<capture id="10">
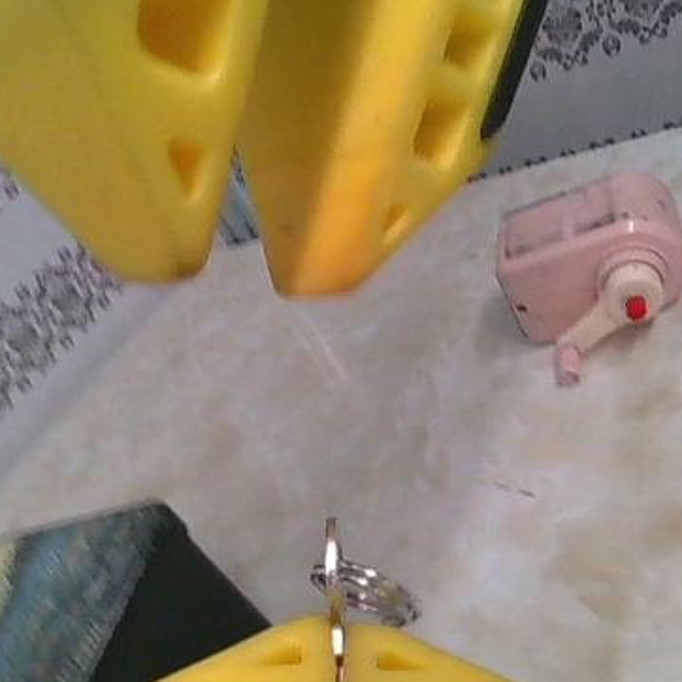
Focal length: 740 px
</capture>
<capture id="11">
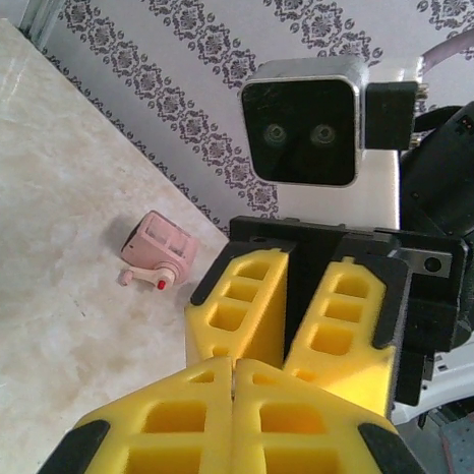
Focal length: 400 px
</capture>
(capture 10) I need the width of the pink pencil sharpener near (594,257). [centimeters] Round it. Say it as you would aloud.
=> nine centimetres
